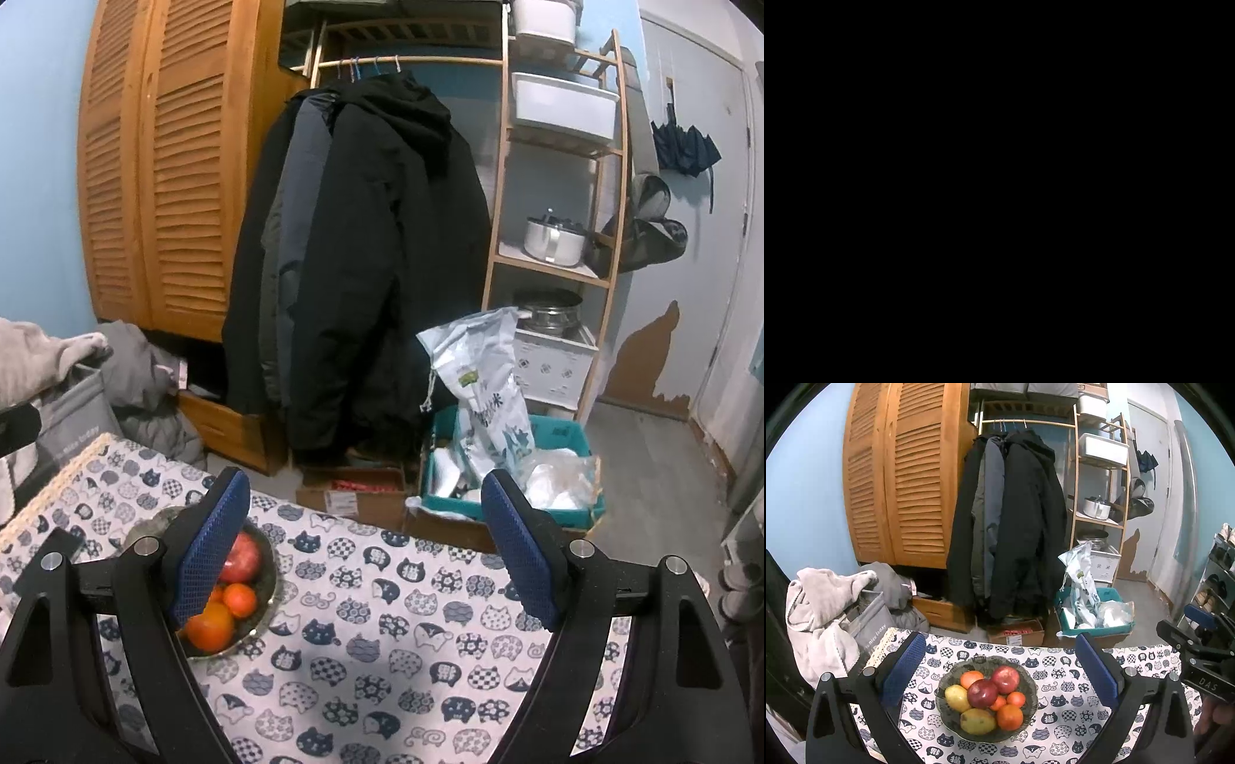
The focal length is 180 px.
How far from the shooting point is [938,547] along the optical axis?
0.77 m

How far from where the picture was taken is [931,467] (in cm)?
58.4

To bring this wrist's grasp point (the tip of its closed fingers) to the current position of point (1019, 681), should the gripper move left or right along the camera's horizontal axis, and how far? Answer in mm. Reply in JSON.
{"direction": "right", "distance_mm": 53}

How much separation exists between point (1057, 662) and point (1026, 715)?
18.7cm

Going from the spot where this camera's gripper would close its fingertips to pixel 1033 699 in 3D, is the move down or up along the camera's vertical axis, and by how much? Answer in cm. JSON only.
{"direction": "down", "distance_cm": 24.3}

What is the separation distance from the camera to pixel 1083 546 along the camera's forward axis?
2.168ft

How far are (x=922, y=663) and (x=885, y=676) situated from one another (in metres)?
0.48

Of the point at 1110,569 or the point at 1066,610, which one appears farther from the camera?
the point at 1110,569

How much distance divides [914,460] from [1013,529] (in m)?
0.52

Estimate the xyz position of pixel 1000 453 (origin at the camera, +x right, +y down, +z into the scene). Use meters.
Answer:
(0.006, -0.475, 0.550)

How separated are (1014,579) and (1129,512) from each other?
0.75 m

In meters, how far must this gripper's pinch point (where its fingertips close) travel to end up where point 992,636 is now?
0.78

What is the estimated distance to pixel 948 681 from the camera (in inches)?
15.74

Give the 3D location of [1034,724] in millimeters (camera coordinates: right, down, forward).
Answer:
(84, 340, 318)

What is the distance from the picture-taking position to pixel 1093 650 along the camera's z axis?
0.08 meters

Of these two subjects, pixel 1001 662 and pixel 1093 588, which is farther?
pixel 1093 588

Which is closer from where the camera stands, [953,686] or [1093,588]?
[953,686]

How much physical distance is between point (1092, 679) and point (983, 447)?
74.5 cm

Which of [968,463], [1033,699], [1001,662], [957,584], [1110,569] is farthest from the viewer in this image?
[1110,569]

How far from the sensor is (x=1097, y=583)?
86.0 centimetres

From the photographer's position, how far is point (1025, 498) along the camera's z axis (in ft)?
1.86

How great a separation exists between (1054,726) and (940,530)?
78.9 centimetres

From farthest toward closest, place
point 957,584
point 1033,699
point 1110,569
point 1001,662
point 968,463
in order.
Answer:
point 1110,569 → point 957,584 → point 968,463 → point 1001,662 → point 1033,699

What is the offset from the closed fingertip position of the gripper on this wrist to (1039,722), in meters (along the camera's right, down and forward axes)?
(0.096, 0.300, 0.190)

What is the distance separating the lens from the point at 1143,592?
1428 millimetres

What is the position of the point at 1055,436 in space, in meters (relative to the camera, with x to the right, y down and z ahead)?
(0.333, -0.857, 0.771)

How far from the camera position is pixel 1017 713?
0.31 m
